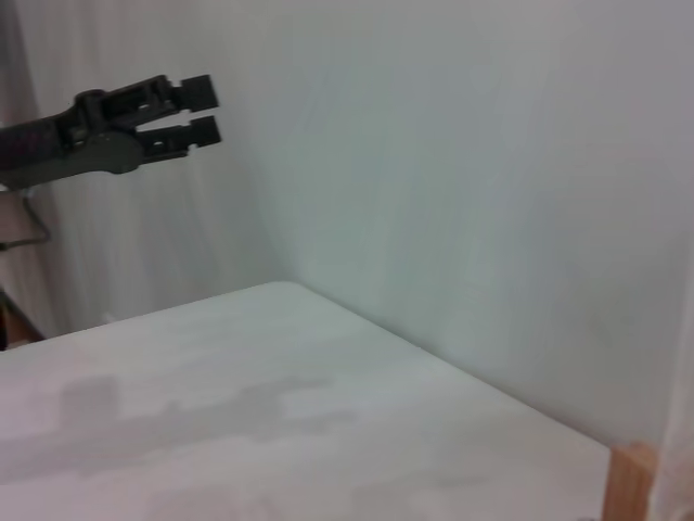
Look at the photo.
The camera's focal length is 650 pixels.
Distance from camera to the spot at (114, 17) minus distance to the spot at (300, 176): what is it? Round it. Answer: Approx. 31 centimetres.
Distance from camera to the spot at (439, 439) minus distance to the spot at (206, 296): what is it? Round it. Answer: Approx. -53 centimetres.
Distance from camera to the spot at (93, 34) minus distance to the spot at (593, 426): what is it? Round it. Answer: Approx. 64 centimetres.
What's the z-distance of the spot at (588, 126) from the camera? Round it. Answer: Approx. 47 centimetres.
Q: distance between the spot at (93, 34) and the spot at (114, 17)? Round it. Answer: Approx. 11 centimetres.
